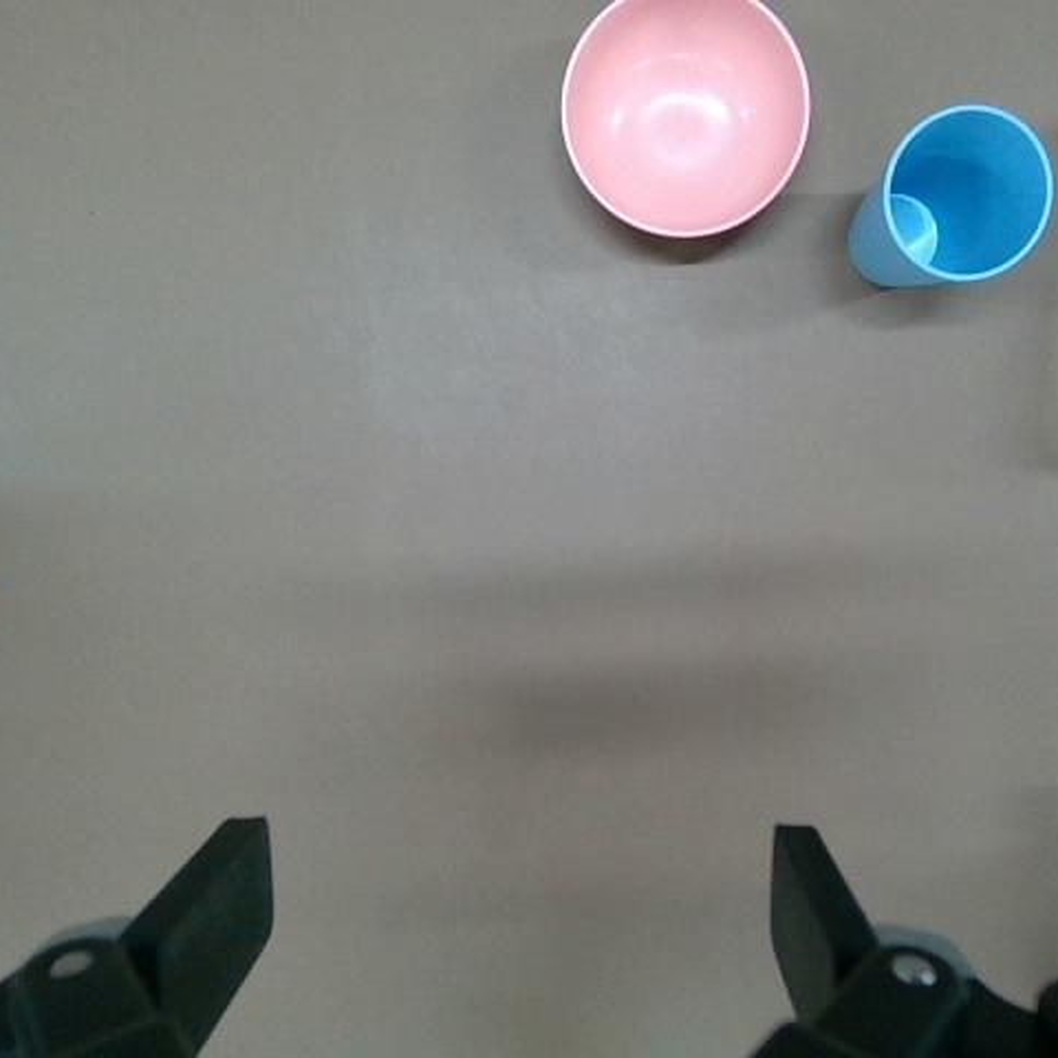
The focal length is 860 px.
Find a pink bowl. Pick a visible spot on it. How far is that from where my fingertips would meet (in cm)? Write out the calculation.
Where the fingertips would meet: at (529, 843), depth ≈ 16.4 cm
Pink bowl: at (684, 98), depth ≈ 49.8 cm
Ahead = object depth - fingertip depth = 49.8 - 16.4 = 33.4 cm
Right of the fingertips ≈ 6.9 cm
Down from the fingertips ≈ -31.5 cm
Total distance = √(ahead² + right² + down²) = √(33.4² + 6.9² + (-31.5)²) = 46.4 cm
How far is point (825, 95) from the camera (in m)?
0.511
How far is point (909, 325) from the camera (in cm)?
52.7
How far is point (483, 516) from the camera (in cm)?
54.3
